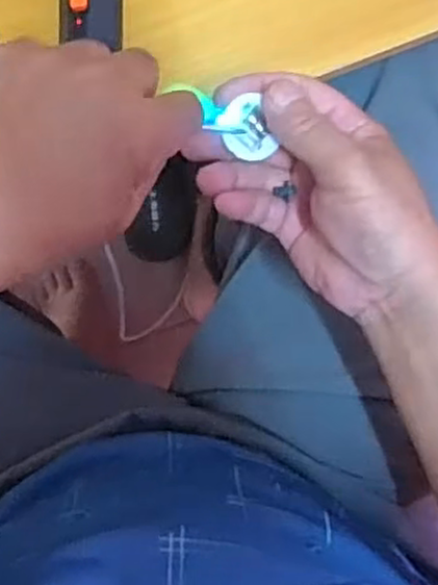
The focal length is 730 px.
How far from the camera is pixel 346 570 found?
0.353 metres

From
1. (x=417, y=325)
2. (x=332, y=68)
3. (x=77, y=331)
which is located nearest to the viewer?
(x=417, y=325)

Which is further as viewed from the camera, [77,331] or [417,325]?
[77,331]

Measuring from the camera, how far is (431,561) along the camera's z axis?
46.4 centimetres

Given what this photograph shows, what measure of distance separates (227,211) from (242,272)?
0.414 feet

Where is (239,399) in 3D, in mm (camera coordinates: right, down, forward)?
(12, 73, 510)

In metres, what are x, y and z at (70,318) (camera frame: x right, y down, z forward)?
(-0.182, 0.031, 0.867)

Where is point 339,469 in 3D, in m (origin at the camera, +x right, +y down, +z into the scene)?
(0.071, 0.109, 0.469)

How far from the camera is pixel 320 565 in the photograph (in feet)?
1.156

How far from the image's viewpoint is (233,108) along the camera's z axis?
376 millimetres

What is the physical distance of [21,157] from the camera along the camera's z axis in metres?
0.267

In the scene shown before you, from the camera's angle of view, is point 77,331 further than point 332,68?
Yes

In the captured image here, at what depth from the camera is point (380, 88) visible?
0.452m

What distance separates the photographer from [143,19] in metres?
0.415

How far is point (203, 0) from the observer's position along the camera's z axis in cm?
42.1

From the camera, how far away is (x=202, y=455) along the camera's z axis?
17.47 inches

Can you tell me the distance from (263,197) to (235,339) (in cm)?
14.6

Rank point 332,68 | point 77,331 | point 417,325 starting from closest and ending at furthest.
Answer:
1. point 417,325
2. point 332,68
3. point 77,331

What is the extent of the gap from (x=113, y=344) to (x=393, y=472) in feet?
1.447

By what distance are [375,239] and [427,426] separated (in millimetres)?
96

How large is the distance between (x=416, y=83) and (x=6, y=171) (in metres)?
0.286

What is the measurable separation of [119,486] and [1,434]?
13.3 centimetres

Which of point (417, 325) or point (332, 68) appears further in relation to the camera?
point (332, 68)
